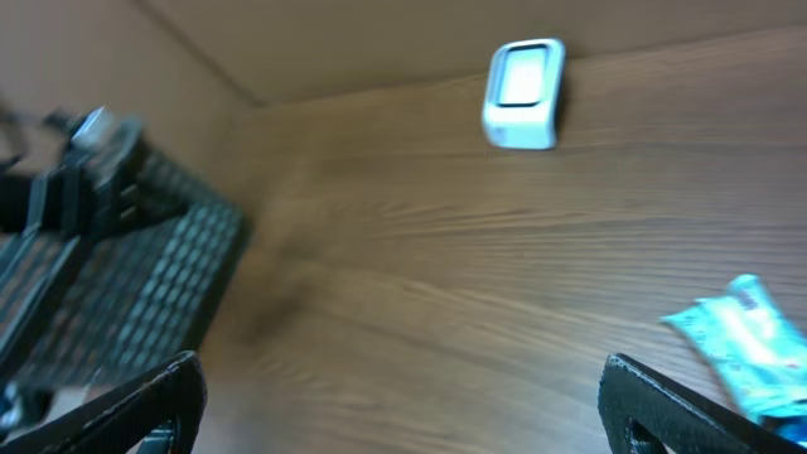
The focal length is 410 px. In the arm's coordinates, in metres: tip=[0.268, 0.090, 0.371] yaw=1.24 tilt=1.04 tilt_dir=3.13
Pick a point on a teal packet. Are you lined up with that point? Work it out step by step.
Teal packet: pixel (738, 329)
Going straight down, the gripper lands at: (593, 444)
Offset right in the picture ≈ 0.135 m
Offset up in the picture ≈ 0.081 m
Picture right, in the arm's axes = (cos(yaw), sin(yaw)) = (cos(1.24), sin(1.24)) = (0.325, 0.946)
Picture up, in the arm's axes = (-sin(yaw), cos(yaw)) = (-0.946, 0.325)
Move = offset right * picture right + offset up * picture up = 0.135 * (0.325, 0.946) + 0.081 * (-0.946, 0.325) = (-0.033, 0.154) m
Target = tip + move = (0.268, 0.090) + (-0.033, 0.154) = (0.235, 0.244) m
Distance to move = sqrt((-0.033)^2 + 0.154^2) = 0.157 m
Lined up (within 0.02 m)? 0.157 >= 0.02, so no
